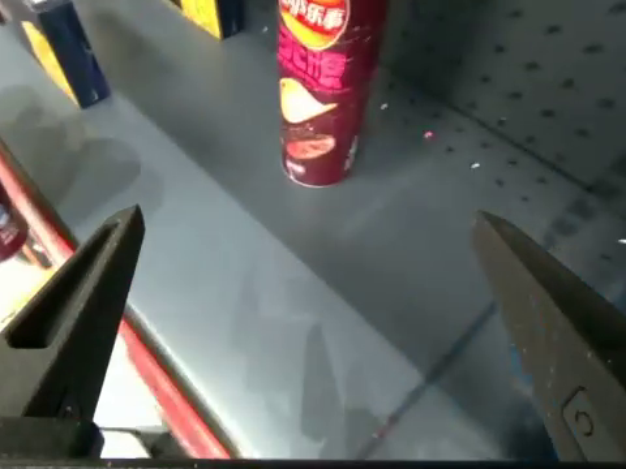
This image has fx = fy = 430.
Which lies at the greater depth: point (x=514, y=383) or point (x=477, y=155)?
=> Point (x=477, y=155).
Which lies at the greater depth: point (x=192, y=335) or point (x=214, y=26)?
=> Point (x=214, y=26).
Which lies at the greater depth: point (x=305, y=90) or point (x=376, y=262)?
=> Point (x=376, y=262).
